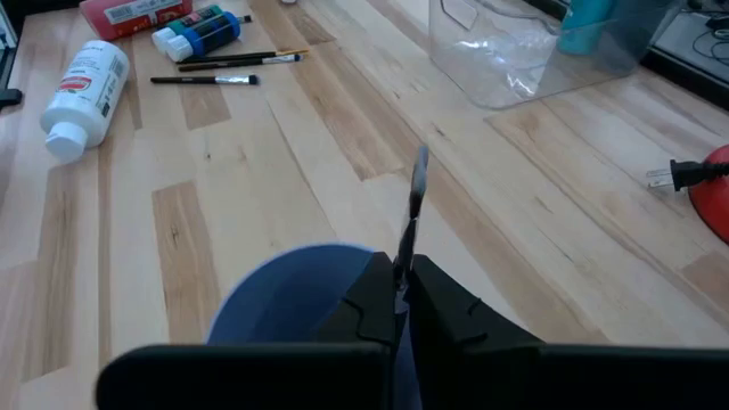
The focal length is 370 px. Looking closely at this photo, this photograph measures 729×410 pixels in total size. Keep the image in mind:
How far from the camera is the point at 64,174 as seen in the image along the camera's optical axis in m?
0.350

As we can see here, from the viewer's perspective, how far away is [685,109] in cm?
40.5

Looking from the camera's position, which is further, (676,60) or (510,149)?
(676,60)

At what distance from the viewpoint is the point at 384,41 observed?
0.510 meters

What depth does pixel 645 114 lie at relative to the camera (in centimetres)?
40.2

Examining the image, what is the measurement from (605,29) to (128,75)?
54.9cm

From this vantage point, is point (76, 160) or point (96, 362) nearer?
point (96, 362)

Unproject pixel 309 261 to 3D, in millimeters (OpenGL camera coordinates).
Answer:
(-22, -22, -147)

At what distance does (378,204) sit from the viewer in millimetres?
324

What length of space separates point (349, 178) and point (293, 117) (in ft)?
0.365

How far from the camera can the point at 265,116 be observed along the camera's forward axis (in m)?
0.404

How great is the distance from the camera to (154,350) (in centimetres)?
3.5

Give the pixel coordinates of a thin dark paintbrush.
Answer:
[418,199]

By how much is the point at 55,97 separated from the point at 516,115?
463mm

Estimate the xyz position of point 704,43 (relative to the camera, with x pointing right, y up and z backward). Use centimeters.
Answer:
(41.5, 19.9, -44.9)

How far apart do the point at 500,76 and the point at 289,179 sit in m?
0.242

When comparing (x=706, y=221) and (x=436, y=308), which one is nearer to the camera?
(x=436, y=308)

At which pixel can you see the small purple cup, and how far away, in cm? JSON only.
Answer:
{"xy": [284, 298], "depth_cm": 15.4}

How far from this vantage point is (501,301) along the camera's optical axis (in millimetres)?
265
